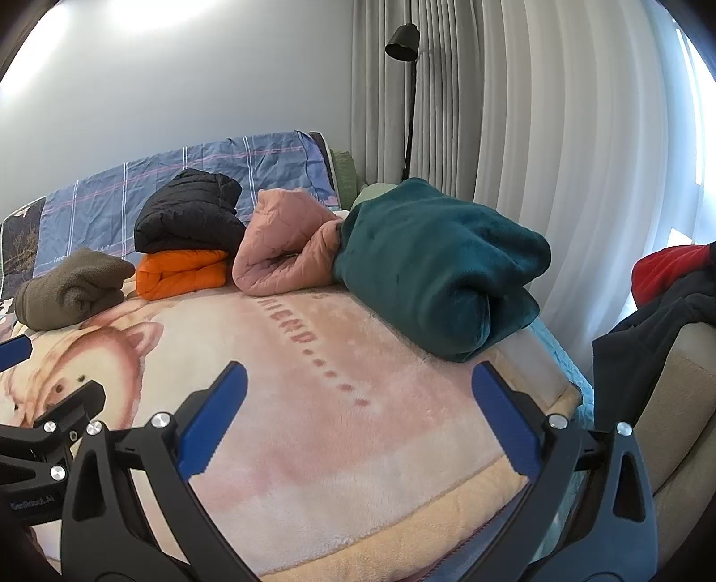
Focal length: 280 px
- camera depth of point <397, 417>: 217mm
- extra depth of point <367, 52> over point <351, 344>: 831mm
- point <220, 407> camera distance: 83mm
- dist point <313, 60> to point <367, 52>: 313mm
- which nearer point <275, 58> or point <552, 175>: Point <552, 175>
